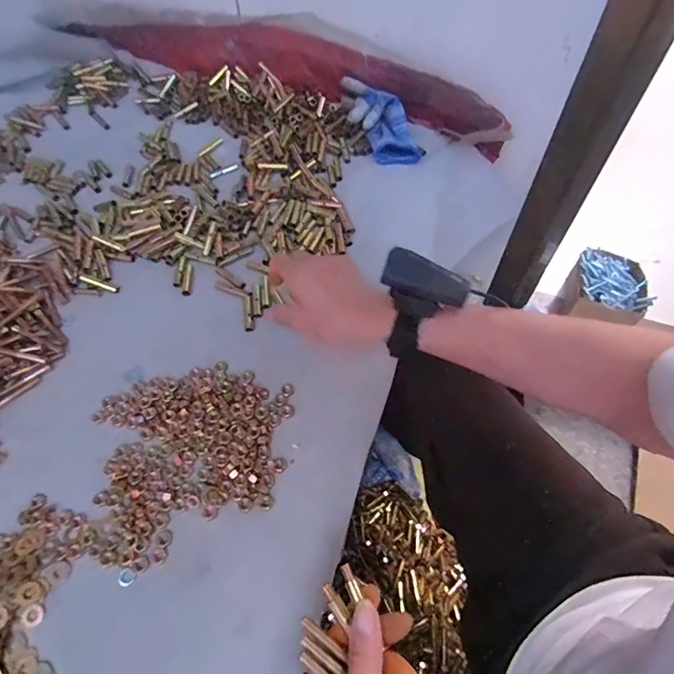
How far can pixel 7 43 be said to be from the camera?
0.757 meters

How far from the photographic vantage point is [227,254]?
1.811ft

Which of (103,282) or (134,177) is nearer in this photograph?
(103,282)

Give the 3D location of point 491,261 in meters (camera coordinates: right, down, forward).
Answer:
(0.290, -0.142, 0.820)

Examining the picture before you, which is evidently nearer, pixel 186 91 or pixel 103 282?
pixel 103 282

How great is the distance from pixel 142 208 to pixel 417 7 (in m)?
0.485

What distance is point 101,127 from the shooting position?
73.6cm

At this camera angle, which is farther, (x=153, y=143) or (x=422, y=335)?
(x=153, y=143)

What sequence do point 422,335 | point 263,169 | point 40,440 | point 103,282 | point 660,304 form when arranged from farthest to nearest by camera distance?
point 660,304 > point 263,169 > point 103,282 > point 40,440 > point 422,335

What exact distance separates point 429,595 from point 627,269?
2.745 ft

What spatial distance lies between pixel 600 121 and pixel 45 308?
0.827m

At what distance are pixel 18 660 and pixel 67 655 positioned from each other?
39mm

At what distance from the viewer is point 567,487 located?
49.2 cm

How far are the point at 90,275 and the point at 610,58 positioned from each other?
2.519 ft

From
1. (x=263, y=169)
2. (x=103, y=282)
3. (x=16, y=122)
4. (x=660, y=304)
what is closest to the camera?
(x=103, y=282)

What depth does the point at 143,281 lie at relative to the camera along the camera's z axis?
0.537 metres

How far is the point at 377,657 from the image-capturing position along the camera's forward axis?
280 millimetres

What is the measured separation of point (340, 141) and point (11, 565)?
0.649m

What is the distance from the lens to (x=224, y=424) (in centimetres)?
42.9

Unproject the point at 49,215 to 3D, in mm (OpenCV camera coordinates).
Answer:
(-393, -166, 597)

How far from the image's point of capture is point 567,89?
1.973 ft

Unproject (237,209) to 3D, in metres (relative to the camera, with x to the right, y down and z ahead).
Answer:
(-0.132, -0.170, 0.579)

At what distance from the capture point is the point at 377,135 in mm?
657
